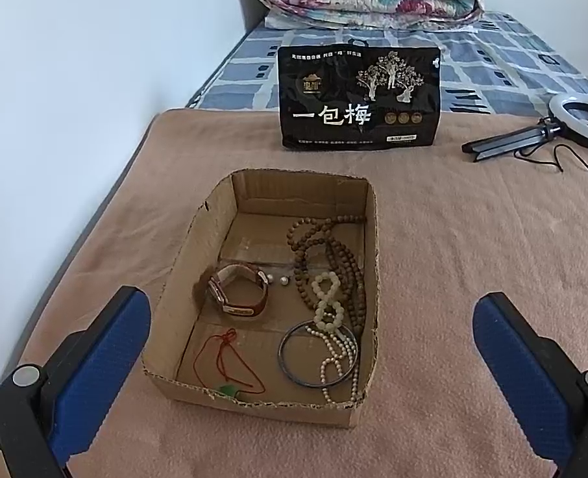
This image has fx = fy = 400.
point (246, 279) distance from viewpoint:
41 centimetres.
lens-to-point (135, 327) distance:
11 centimetres.
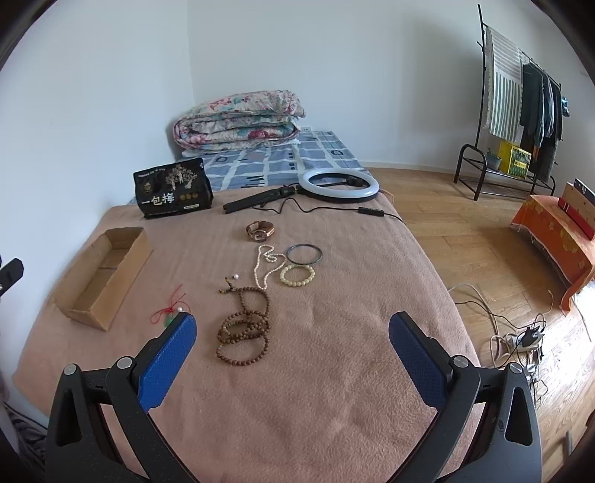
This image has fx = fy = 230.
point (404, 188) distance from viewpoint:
142 centimetres.
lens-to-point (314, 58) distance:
119 centimetres.
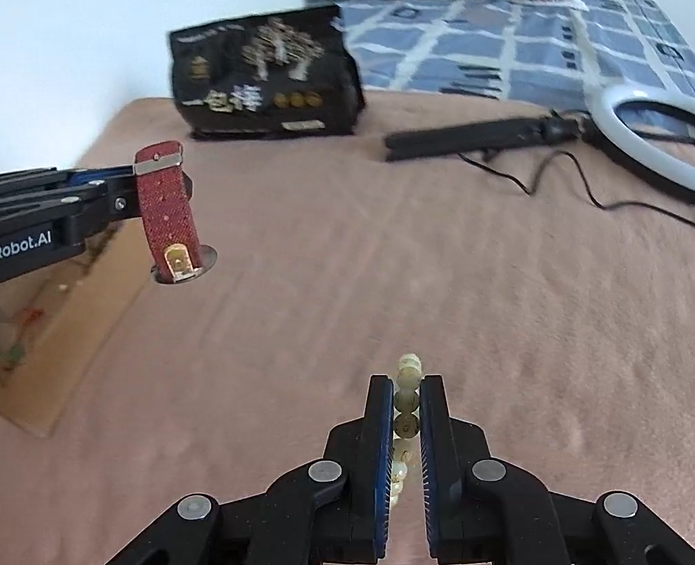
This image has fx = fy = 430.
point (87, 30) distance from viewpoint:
51 centimetres.
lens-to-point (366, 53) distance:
64 centimetres.
